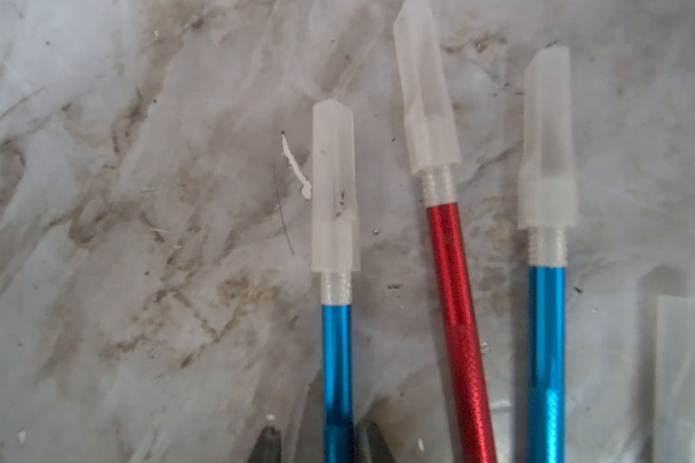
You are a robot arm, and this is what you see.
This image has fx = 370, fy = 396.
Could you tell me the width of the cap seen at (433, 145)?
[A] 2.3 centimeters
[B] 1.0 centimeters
[B]

